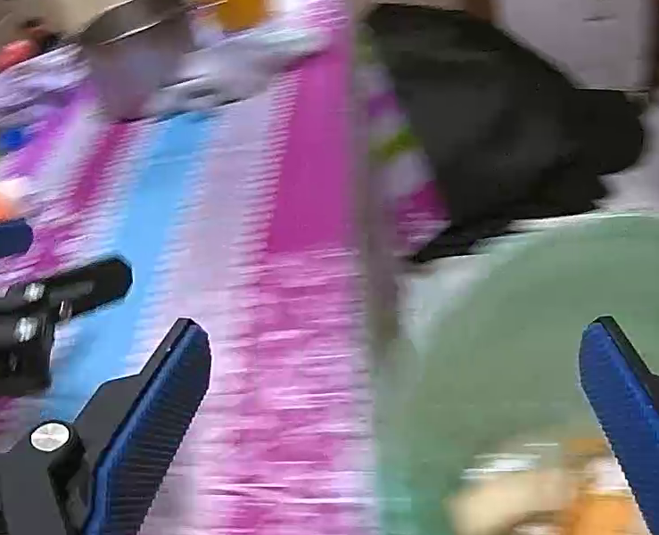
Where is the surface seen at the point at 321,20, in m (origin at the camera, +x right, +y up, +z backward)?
(-0.014, 0.280, -0.583)

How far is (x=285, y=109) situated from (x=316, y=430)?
0.29m

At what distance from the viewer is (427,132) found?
4.060ft

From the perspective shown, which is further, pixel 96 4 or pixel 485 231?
pixel 96 4

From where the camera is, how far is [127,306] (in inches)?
13.00

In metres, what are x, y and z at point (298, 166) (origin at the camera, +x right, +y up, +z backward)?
(-0.023, 0.072, -0.390)

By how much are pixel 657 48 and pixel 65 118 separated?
1479 mm

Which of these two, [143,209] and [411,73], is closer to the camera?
[143,209]

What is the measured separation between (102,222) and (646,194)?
4.236 ft

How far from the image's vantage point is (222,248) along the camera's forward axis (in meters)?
0.35

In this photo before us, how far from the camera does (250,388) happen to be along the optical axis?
27.1 cm

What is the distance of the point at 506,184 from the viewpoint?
119.6 centimetres

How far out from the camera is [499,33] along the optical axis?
138.5cm

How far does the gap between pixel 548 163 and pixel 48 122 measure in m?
1.06

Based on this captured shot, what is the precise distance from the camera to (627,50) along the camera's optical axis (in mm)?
1429

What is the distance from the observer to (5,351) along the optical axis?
0.14 metres

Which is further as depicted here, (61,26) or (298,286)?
(61,26)
